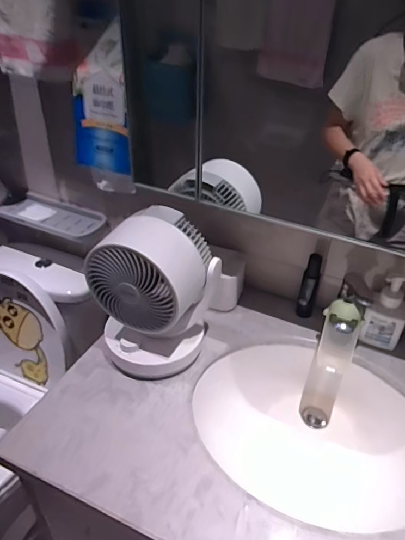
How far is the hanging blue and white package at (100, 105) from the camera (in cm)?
86.6
